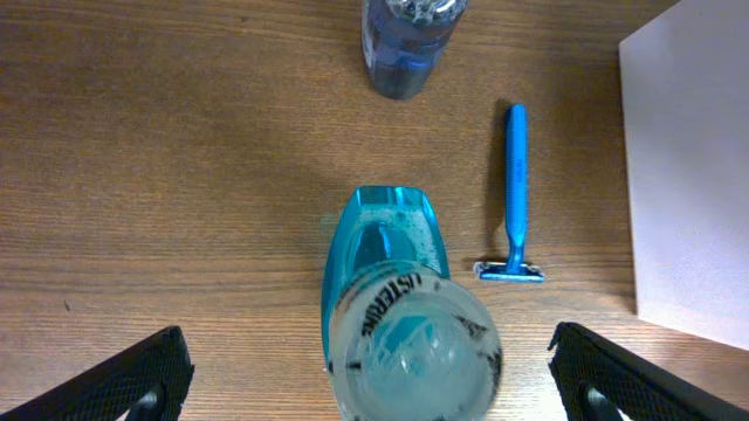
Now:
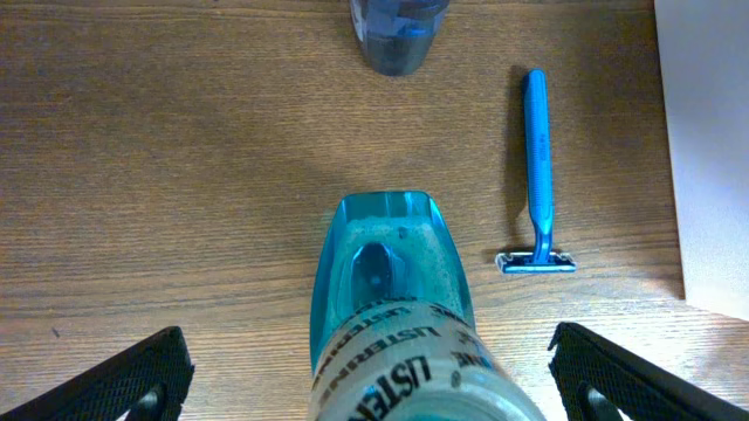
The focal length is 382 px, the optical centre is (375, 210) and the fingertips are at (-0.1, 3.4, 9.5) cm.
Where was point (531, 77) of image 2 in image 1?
[514, 110]
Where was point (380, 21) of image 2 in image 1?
[387, 53]
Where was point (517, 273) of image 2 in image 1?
[492, 280]
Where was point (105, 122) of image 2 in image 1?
[133, 118]
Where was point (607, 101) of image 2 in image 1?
[577, 136]
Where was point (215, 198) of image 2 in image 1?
[227, 194]
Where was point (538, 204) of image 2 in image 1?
[514, 219]
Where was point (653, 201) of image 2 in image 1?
[613, 226]
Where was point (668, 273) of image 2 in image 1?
[624, 290]
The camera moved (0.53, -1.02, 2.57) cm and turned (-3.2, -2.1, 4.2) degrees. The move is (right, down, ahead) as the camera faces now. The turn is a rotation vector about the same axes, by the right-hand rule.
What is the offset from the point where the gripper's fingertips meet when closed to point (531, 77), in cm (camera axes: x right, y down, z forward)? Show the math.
In image 1: (514, 110)
Lens distortion: small
Corrected for the turn = (514, 110) rotated by (3.2, 2.1, -4.2) degrees = (524, 74)
Parallax in x = 524 - 531 = -7 px, too small to triangulate
Depth by eye ≈ 21.1 cm
Right of the camera = (x - centre x) * depth / focal length = (531 - 375) * 21.1 / 382 = 8.6 cm
Down from the camera = (y - centre y) * depth / focal length = (77 - 210) * 21.1 / 382 = -7.3 cm
From the fingertips = (right, down, depth) - fingertips = (8.6, -7.3, 21.1) - (-0.1, 3.4, 9.5) = (8.7, -10.7, 11.6) cm
Would closing now pinch that exact spot? no
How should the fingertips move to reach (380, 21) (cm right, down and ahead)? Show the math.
In image 1: (387, 53)
Lens distortion: small
Corrected for the turn = (387, 53) rotated by (3.2, 2.1, -4.2) degrees = (389, 26)
Parallax in x = 389 - 380 = 9 px, too small to triangulate
Depth by eye ≈ 16.4 cm
Right of the camera = (x - centre x) * depth / focal length = (380 - 375) * 16.4 / 382 = 0.2 cm
Down from the camera = (y - centre y) * depth / focal length = (21 - 210) * 16.4 / 382 = -8.1 cm
From the fingertips = (right, down, depth) - fingertips = (0.2, -8.1, 16.4) - (-0.1, 3.4, 9.5) = (0.3, -11.5, 6.9) cm
Would closing now pinch that exact spot? no
